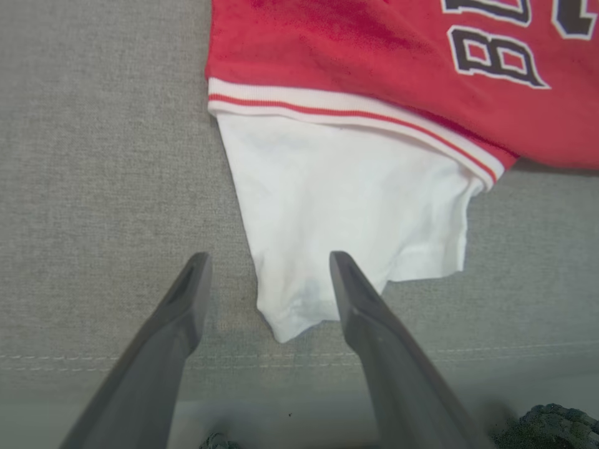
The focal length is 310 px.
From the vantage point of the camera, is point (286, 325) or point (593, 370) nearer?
point (286, 325)

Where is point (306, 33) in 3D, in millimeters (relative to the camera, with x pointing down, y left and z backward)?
(-86, -3, -142)

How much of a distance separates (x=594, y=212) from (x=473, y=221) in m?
0.10

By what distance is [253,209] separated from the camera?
143mm

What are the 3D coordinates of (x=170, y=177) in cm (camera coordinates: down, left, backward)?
(-2.3, 6.2, -14.4)

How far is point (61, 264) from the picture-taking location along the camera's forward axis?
0.13 m

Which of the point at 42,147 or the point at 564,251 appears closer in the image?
the point at 42,147

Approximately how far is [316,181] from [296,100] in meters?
0.04

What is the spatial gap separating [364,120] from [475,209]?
0.294ft

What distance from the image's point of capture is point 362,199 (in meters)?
0.15

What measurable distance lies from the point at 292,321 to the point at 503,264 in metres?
0.13

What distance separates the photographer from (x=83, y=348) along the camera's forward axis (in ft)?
0.41

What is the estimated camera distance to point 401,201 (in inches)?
6.02

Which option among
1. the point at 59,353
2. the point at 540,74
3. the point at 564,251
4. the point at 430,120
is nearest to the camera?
the point at 59,353

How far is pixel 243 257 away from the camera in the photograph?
14.4 cm

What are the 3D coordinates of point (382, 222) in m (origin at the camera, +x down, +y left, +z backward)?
(-0.001, -0.039, -0.150)

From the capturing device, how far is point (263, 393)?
0.15 meters

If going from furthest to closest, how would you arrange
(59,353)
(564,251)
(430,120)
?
(564,251) → (430,120) → (59,353)

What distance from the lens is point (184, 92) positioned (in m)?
0.15

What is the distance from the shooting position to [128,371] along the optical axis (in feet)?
0.19

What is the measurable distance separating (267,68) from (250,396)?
0.15 meters

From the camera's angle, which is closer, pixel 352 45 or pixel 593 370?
pixel 352 45

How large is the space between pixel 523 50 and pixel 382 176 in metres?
0.11
